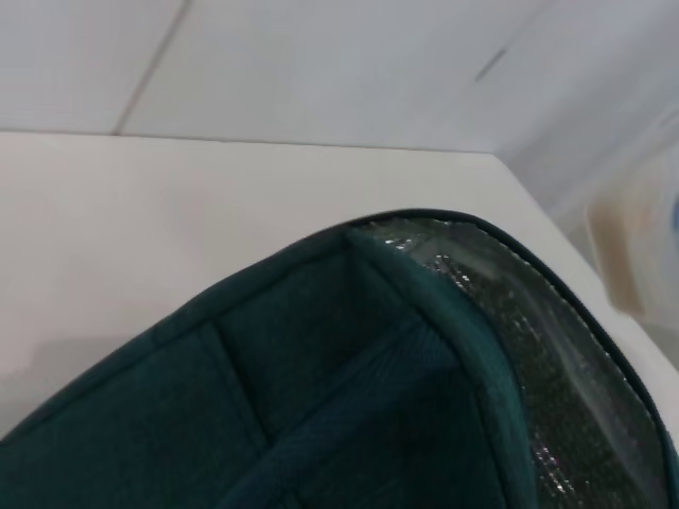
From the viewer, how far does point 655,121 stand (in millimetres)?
1218

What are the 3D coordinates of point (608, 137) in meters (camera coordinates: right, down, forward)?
(0.484, -0.211, 1.146)

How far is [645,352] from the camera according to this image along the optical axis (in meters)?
0.808

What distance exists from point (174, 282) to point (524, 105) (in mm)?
570

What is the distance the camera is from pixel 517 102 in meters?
0.796

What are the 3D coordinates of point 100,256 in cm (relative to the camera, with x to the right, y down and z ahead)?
(-14.0, -0.1, 39.2)

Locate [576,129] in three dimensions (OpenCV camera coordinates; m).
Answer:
(0.379, -0.198, 1.014)

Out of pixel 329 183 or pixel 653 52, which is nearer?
pixel 329 183

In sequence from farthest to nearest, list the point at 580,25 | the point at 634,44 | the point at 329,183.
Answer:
1. the point at 634,44
2. the point at 580,25
3. the point at 329,183

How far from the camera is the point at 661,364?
814 millimetres

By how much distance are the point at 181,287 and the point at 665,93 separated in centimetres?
100.1

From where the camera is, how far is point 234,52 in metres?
0.457

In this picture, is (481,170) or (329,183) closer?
(329,183)

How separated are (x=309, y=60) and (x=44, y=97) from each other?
200mm

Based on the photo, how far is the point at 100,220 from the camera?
0.410 metres

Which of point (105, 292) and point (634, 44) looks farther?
point (634, 44)

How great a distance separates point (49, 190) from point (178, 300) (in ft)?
0.340

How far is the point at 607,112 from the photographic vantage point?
1022 mm

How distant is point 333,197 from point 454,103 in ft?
0.687

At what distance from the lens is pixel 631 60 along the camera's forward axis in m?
0.882

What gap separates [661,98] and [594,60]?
1.251ft

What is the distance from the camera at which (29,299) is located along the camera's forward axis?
1.132 ft

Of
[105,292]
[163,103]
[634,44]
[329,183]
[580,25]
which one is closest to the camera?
[105,292]
